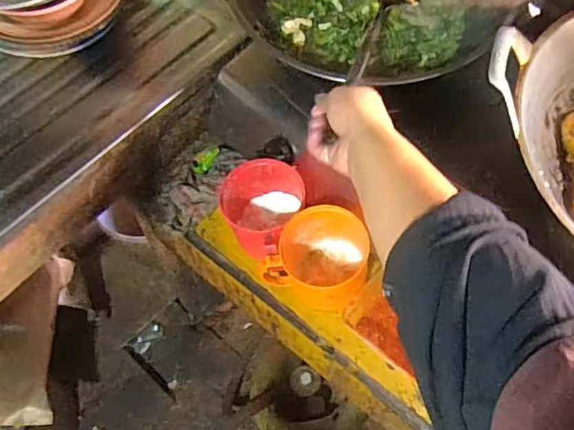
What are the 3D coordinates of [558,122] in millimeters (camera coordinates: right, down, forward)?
(309, -104, 625)

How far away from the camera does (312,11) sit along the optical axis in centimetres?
74.2

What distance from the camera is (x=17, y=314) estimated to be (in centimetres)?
111.4

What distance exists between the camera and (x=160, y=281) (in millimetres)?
1449

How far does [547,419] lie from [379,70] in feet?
1.780

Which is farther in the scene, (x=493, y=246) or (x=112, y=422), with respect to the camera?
(x=112, y=422)

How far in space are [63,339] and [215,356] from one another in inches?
14.57

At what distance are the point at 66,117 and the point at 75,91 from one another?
0.139 feet

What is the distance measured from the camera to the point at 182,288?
57.29 inches

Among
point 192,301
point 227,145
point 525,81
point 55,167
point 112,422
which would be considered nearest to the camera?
point 525,81

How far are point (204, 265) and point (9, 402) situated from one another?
56.7 centimetres

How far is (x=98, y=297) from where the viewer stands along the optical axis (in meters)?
1.385

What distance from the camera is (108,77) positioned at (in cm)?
79.2

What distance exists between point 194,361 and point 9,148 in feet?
2.809

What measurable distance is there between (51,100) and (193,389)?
0.814 metres

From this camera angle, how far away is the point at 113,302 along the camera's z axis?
1.411 metres

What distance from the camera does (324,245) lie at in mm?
756

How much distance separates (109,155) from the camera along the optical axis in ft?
2.436

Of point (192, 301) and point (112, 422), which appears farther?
point (192, 301)

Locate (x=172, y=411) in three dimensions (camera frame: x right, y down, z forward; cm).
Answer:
(-27.4, 47.6, 130.8)

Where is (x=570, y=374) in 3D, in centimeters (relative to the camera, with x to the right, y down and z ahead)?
(12.1, 6.8, 22.7)

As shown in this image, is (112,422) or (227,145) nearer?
(227,145)

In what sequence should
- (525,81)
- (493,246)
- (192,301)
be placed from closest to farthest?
(493,246) < (525,81) < (192,301)
